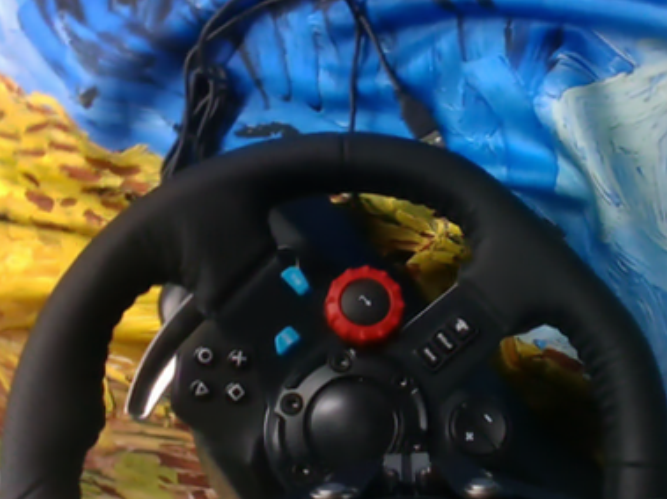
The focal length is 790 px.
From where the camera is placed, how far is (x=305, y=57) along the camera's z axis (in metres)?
0.506

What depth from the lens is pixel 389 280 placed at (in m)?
0.359

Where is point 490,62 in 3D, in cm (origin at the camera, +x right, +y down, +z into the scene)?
(8.8, -10.5, 44.1)

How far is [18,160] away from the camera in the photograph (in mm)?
645

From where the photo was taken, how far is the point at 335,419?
1.118ft

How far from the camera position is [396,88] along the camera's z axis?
47.1 centimetres

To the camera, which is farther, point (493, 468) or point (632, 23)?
point (632, 23)

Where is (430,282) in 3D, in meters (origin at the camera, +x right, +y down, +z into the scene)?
(0.056, 0.019, 0.459)

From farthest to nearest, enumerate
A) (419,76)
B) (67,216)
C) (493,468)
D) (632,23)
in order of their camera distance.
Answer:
(67,216) > (419,76) > (632,23) > (493,468)

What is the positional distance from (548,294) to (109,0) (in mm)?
382

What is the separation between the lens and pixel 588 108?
1.335 feet

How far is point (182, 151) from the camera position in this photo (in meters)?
0.557

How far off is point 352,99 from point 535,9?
0.407 ft

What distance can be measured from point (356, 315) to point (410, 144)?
85 millimetres

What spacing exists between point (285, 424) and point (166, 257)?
8.8 centimetres

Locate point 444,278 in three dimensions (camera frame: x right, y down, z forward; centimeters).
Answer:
(6.4, 1.7, 45.5)

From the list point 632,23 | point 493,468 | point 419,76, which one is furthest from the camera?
point 419,76

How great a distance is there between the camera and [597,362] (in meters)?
0.342

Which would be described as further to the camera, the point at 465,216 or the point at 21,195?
the point at 21,195

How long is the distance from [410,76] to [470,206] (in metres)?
0.134

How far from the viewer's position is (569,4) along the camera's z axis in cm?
41.0

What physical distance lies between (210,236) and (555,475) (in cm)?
21.0
